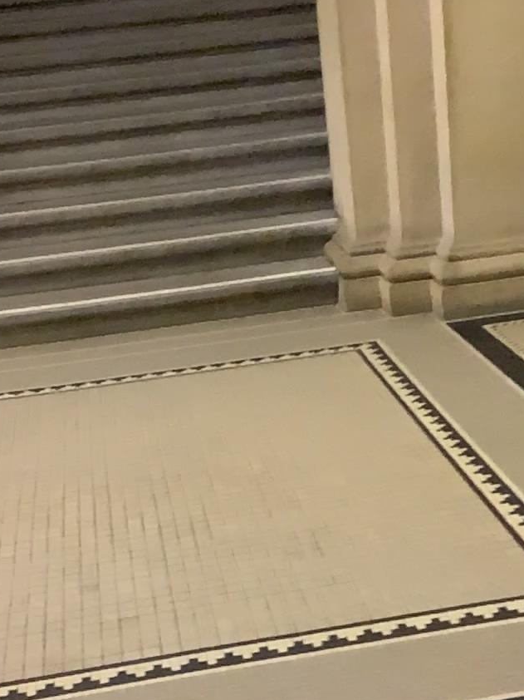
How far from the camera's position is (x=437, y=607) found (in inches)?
118

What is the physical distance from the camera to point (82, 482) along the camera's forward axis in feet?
13.3

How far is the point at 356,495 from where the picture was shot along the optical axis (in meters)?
3.72

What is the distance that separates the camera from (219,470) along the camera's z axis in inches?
159

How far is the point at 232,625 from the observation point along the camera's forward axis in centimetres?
304
